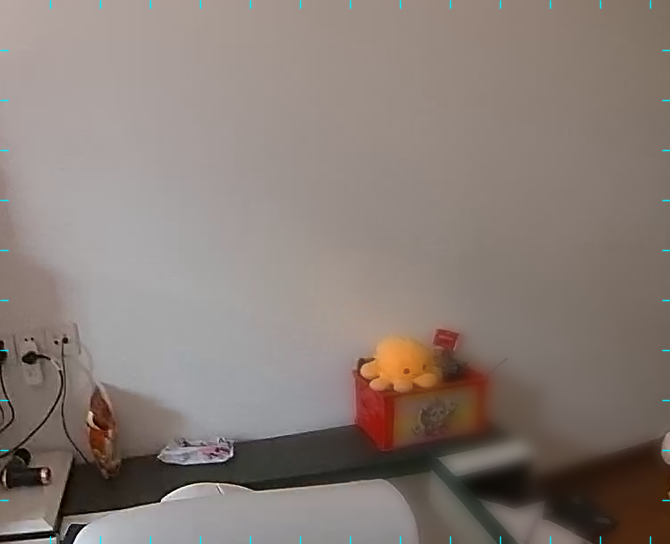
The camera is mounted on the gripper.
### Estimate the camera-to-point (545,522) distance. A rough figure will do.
0.5 m

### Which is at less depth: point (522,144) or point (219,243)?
point (219,243)

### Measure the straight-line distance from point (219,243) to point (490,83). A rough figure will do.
1.0 m

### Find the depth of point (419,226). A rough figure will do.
1.6 m

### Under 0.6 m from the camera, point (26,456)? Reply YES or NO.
NO

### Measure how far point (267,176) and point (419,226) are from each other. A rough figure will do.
0.5 m

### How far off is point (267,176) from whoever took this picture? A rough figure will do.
1.4 m

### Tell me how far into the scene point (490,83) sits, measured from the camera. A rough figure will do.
1.6 m

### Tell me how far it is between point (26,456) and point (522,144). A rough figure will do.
1.7 m

